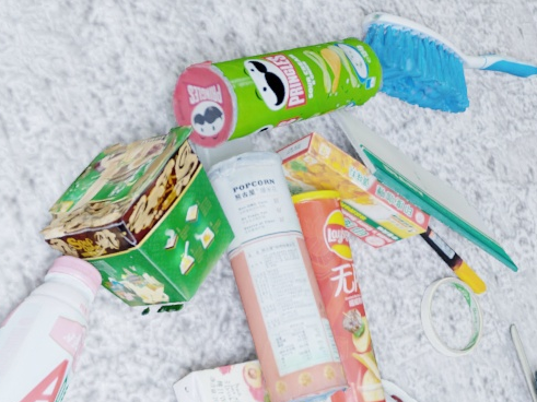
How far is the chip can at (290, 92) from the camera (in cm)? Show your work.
Edge pixels: (174, 115), (377, 55)
True size across the line of sight: about 19.7 cm
Apparent size = sqrt((377 - 174)^2 + (115 - 55)^2) = 212 px
Focal length: about 1000 px
Distance from the camera = focal length * true size / apparent size = 1000 * 19.7 / 212 = 92.9 cm
